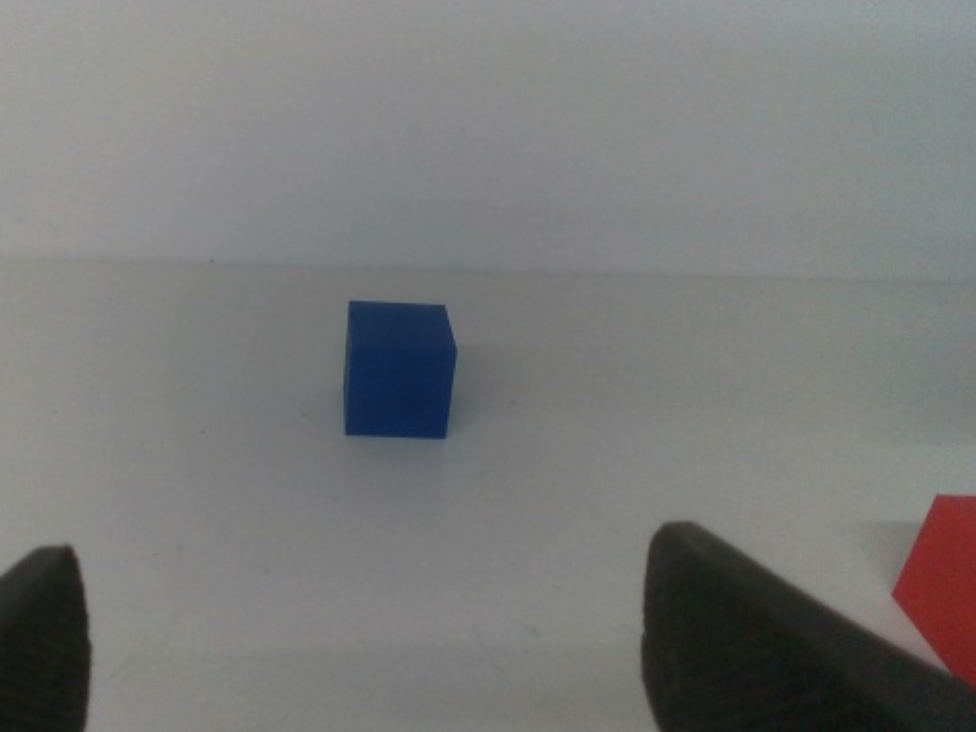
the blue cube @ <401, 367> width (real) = 52 millimeters
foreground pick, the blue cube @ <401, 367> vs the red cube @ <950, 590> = the red cube
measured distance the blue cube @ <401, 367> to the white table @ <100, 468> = 150 millimeters
